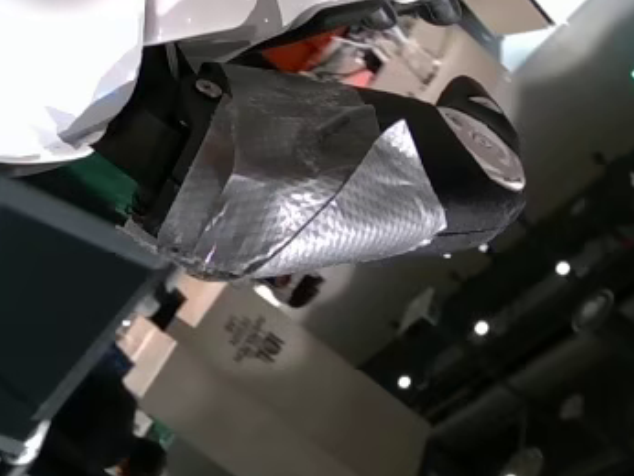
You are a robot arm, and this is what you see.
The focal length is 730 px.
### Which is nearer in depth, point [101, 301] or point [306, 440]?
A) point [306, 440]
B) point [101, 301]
B)

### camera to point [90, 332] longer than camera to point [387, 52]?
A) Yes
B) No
B)

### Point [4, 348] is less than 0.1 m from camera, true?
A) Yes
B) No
B)

